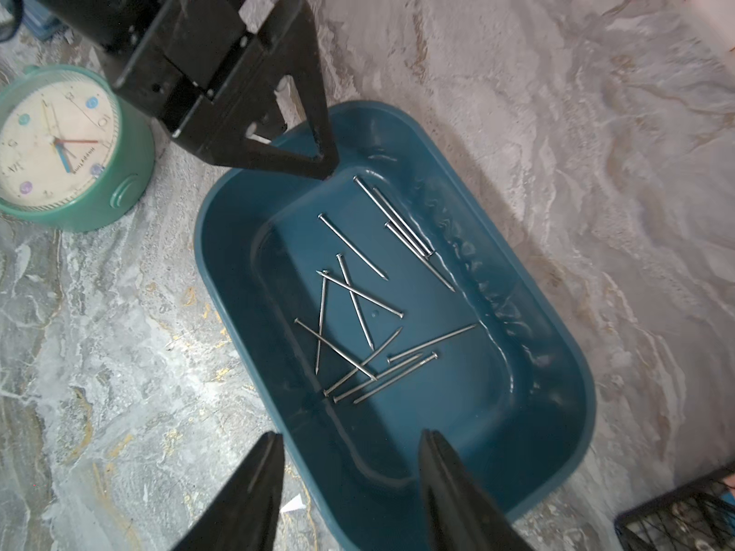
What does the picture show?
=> It shows a blue tray of loose nails on a marbled surface, with a green clock beside it and black gripper parts in view.
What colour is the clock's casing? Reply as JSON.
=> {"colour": "green"}
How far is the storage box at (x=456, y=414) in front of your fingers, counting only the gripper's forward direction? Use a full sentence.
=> Along the gripper's pointing direction, the storage box at (x=456, y=414) lies ahead of the fingertips by 97 millimeters.
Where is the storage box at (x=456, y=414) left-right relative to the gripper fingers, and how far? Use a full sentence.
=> Seen from the wrist camera, the storage box at (x=456, y=414) is offset from the fingertips by 70 millimeters to the right.
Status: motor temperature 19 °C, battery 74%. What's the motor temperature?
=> 19 °C
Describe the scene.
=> A dark blue plastic tray holding scattered metal nails sits on a grey and brown marbled surface. A round green clock is at the upper left, and part of a black mesh container shows at the lower right. Black gripper parts reach in from the top and bottom edges.
